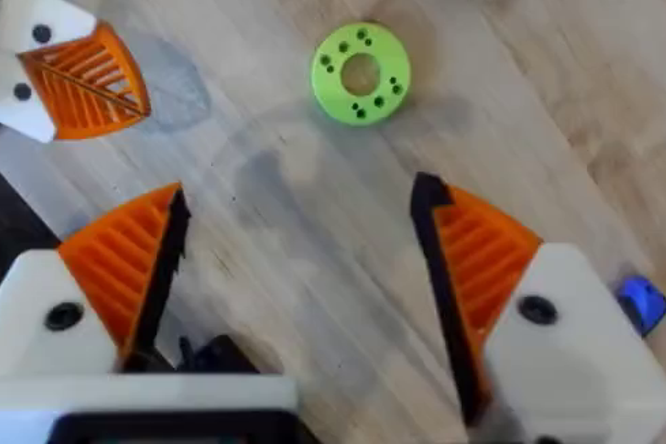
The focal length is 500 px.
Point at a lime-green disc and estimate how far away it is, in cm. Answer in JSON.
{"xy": [356, 40], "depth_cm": 44.8}
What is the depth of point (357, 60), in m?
0.457
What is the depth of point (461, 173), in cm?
48.1
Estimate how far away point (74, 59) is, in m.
0.293
